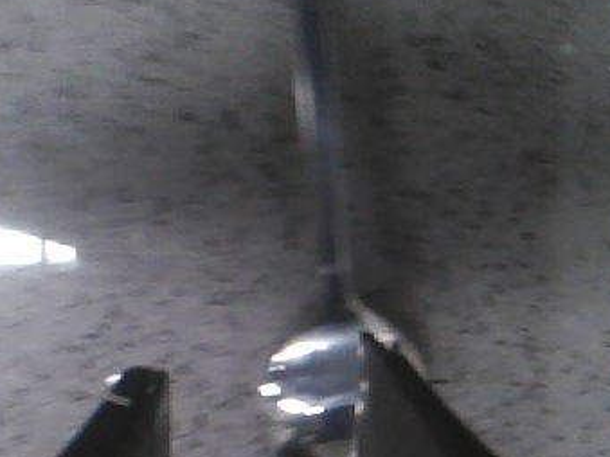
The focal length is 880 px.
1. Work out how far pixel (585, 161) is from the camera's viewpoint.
roughly 202 mm
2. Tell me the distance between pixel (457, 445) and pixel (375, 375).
roughly 23 mm
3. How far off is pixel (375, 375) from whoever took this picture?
roughly 113 mm
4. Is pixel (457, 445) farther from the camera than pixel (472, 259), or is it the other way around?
pixel (472, 259)
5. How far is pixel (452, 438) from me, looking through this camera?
roughly 93 mm
